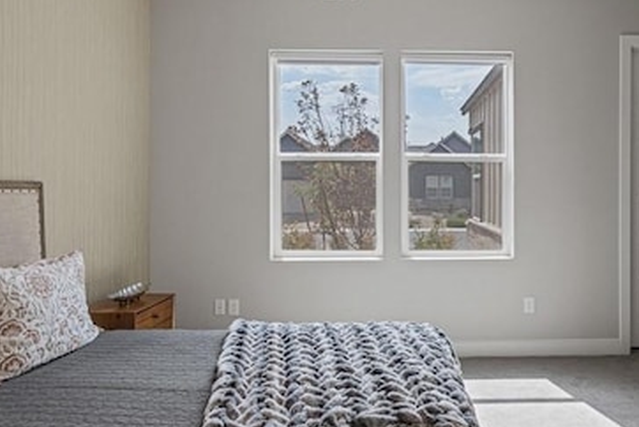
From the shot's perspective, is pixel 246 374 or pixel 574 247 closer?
pixel 246 374

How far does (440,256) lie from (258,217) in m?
1.33

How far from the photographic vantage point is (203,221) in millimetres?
4606

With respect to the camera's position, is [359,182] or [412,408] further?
[359,182]

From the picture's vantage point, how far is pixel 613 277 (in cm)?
436

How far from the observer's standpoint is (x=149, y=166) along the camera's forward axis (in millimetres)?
4626

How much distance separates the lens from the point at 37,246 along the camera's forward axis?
10.5 ft

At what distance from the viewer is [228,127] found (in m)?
4.56

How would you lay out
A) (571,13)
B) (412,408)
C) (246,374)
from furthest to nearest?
(571,13) → (246,374) → (412,408)

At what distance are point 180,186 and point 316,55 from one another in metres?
1.34

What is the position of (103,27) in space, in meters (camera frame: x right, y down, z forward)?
(-1.26, -1.11, 3.92)

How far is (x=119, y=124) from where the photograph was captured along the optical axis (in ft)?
13.6

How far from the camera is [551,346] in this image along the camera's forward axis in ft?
14.5

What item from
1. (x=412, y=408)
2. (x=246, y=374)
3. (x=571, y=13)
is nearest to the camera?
(x=412, y=408)

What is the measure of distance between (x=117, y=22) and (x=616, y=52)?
340cm

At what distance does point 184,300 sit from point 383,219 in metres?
1.52

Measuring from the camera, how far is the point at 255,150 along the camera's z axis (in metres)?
4.55

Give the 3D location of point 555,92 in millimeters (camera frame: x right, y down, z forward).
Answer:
(1697, -871, 4316)

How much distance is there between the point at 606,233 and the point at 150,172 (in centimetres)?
329

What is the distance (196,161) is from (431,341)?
104 inches

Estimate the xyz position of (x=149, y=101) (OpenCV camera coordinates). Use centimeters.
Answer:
(-117, -79, 460)

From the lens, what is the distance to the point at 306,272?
15.0 ft

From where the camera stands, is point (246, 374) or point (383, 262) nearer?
point (246, 374)
